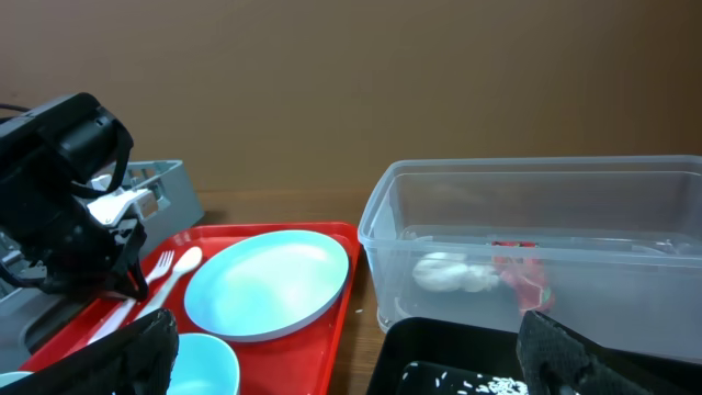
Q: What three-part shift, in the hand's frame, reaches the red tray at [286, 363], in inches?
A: 2.1 left, 7.5 down and 5.8 forward
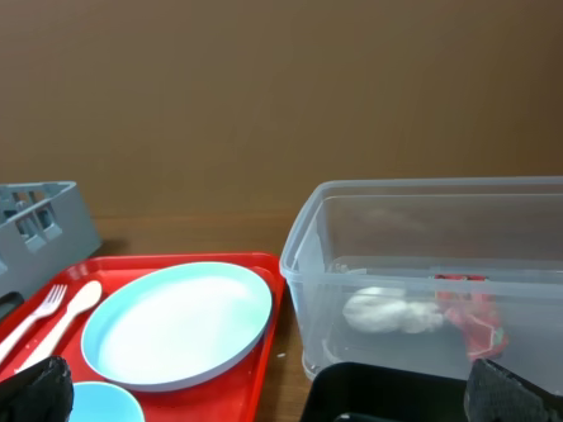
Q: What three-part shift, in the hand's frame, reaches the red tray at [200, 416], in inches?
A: 2.1 left, 7.4 down and 5.9 forward
